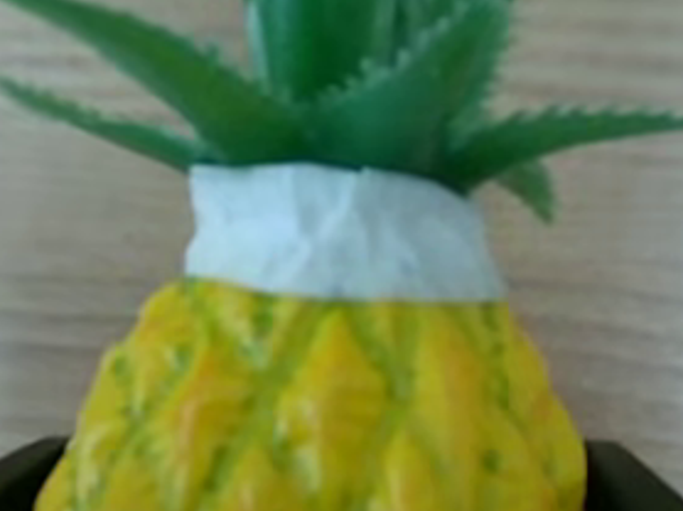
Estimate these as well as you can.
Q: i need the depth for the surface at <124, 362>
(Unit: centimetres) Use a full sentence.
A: The surface at <124, 362> has a depth from the camera of 9.6 cm.
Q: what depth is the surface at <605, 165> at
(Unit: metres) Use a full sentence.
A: The distance between the lens and the surface at <605, 165> is 0.142 m.
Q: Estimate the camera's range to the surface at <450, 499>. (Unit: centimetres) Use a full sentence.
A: In camera coordinates, the surface at <450, 499> has a depth of 8.3 cm.
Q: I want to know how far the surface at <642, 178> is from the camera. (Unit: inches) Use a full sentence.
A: The camera is separated from the surface at <642, 178> by 5.6 in.
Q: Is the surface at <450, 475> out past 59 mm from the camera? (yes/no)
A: Yes
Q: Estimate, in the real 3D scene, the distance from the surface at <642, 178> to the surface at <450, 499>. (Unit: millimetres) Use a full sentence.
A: The straight-line distance between the surface at <642, 178> and the surface at <450, 499> is 76 mm.
